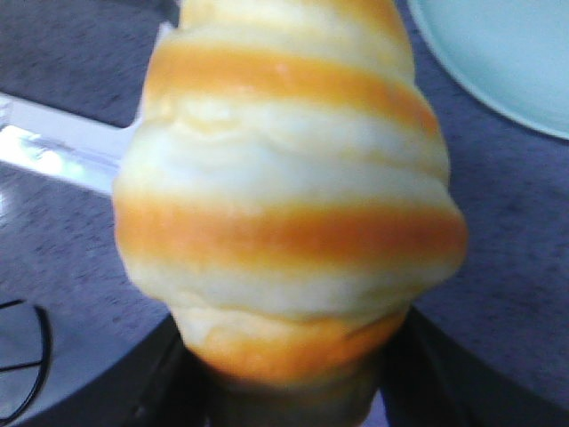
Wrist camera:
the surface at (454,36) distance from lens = 25.4 cm
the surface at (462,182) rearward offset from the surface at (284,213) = 18.4 cm
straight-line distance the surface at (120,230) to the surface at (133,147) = 1.6 cm
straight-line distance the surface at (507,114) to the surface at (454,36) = 5.5 cm
